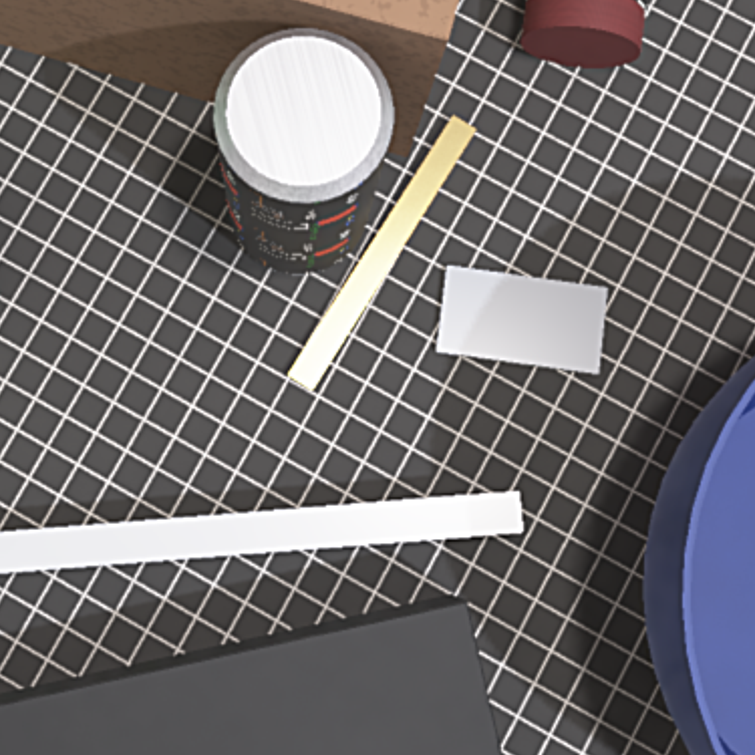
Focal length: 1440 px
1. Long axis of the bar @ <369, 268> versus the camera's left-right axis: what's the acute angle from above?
58 deg.
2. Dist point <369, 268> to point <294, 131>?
13 cm.
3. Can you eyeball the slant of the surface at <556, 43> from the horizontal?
90 deg.
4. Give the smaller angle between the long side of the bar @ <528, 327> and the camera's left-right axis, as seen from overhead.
8 deg.
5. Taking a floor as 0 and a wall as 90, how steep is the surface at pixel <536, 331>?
0 deg.
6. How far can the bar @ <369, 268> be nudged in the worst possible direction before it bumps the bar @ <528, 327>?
2 cm.
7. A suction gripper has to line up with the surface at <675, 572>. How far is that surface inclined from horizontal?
90 deg.
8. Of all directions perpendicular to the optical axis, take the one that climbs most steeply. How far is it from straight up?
83 deg.
